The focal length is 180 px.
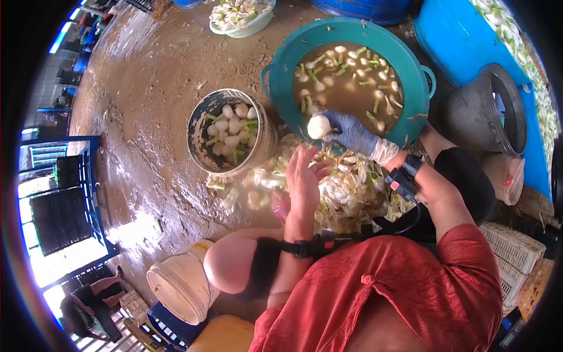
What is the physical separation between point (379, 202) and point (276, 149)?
407 mm

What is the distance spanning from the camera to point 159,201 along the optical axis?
78.2cm

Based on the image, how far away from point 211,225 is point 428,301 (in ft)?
2.71

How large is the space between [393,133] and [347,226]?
1.152 feet

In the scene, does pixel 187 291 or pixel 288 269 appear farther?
pixel 187 291

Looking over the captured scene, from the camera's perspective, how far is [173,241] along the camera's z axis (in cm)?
80.4

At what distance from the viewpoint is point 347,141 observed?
13.51 inches

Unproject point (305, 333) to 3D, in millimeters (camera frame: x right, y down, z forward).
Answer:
(14, 191, 160)

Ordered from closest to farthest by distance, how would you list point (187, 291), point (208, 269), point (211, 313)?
point (208, 269)
point (187, 291)
point (211, 313)

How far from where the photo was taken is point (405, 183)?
28.9 cm

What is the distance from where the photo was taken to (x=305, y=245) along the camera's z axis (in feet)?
1.06

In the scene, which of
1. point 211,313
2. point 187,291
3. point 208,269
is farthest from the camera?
point 211,313

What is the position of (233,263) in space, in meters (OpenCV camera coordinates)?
(-0.113, 0.160, 0.299)

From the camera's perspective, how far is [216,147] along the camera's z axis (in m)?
0.57

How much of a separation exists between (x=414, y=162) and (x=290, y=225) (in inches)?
10.76

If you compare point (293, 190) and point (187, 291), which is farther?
point (187, 291)

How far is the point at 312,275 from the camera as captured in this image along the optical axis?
266 mm

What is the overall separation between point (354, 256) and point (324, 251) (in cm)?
8.1

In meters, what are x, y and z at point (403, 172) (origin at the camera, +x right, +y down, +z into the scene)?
(0.217, -0.012, 0.306)

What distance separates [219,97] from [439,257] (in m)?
0.66

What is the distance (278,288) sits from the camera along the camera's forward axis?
12.14 inches

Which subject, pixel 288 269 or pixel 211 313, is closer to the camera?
pixel 288 269

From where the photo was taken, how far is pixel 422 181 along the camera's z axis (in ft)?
0.93
